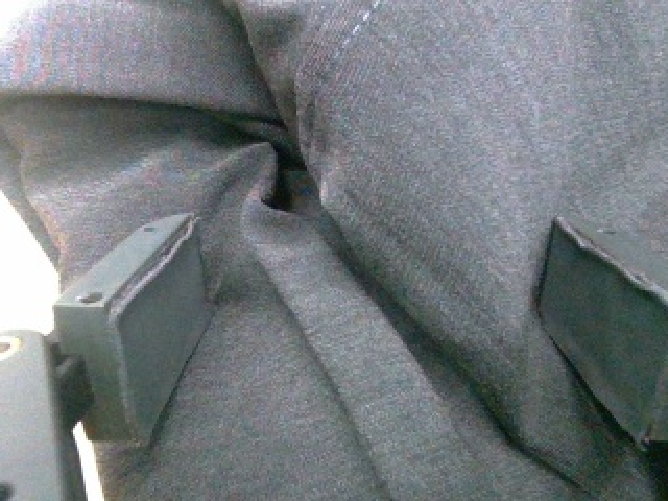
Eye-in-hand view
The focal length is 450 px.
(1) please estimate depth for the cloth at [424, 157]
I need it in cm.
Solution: 10.2
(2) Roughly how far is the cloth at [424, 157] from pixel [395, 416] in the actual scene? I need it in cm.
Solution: 5.6
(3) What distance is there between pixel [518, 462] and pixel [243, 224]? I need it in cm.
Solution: 8.5
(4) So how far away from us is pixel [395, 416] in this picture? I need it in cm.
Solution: 8.8
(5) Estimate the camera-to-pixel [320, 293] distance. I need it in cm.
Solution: 10.2
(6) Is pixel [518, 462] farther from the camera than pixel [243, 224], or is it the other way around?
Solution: pixel [243, 224]
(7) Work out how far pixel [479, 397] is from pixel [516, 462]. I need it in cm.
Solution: 1.4
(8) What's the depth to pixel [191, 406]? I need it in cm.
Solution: 9.5
